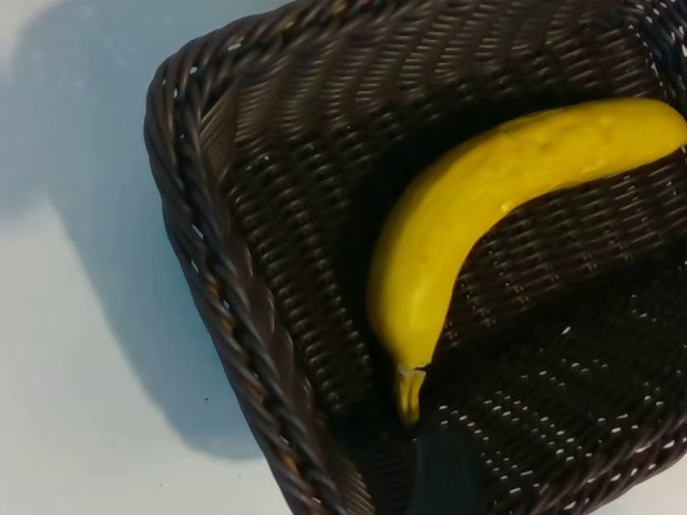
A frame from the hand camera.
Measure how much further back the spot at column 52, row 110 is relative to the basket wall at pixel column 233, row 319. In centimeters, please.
~2.3 centimeters
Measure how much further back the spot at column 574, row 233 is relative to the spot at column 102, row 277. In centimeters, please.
~2.2 centimeters
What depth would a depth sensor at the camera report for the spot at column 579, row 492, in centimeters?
~12.7 centimeters
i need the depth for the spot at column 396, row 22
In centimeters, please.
~11.7 centimeters
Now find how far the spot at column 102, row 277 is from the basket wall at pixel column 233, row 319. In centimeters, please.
~4.1 centimeters
